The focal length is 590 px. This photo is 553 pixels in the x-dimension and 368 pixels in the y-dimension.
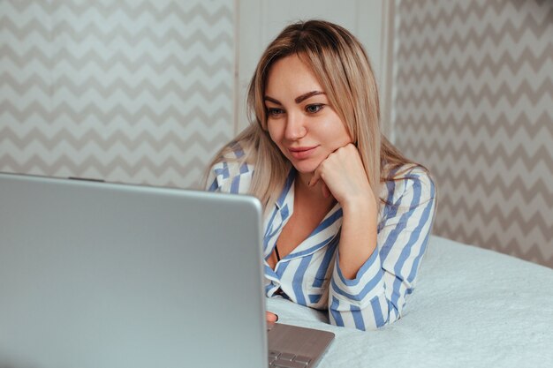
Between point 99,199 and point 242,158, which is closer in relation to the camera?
point 99,199

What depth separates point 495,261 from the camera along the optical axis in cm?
132

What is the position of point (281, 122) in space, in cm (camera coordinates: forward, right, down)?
(119, 1, -12)

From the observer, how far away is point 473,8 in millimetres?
2496

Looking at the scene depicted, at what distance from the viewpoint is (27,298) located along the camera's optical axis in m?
0.67

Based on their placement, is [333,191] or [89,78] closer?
[333,191]

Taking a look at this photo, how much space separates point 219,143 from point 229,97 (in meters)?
0.25

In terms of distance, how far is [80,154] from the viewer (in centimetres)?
308

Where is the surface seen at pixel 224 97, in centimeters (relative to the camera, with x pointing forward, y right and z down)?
(318, -28, -47)

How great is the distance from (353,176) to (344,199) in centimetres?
6

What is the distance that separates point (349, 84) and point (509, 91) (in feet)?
4.45

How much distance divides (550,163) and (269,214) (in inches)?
49.5

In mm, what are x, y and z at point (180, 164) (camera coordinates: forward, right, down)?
(3186, -517, -105)

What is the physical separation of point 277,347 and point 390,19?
266cm

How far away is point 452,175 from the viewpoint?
2625 millimetres

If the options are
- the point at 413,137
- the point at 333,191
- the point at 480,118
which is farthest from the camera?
the point at 413,137

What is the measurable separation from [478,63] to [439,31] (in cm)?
34

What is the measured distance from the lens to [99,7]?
3.02m

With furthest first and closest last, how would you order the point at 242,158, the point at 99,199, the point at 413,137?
the point at 413,137 > the point at 242,158 > the point at 99,199

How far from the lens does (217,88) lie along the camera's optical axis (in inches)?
125

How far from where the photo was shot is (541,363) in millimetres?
813

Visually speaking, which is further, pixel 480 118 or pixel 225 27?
pixel 225 27

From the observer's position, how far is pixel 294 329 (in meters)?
0.87
